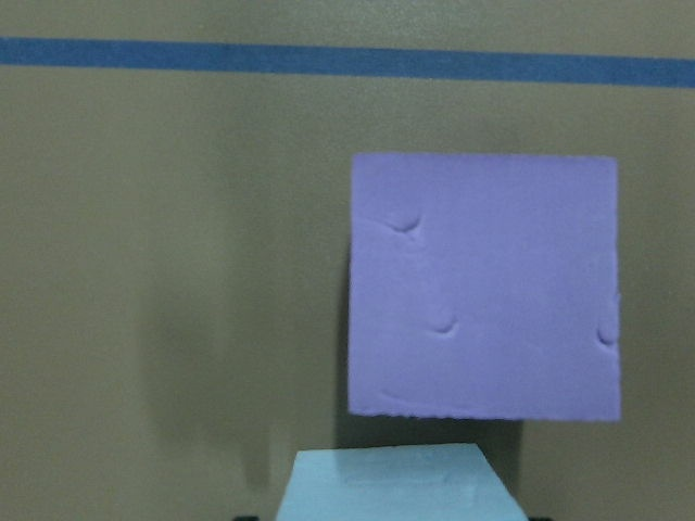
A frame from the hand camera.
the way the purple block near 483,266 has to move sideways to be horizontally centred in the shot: left.
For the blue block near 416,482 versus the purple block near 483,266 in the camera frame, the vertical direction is down.
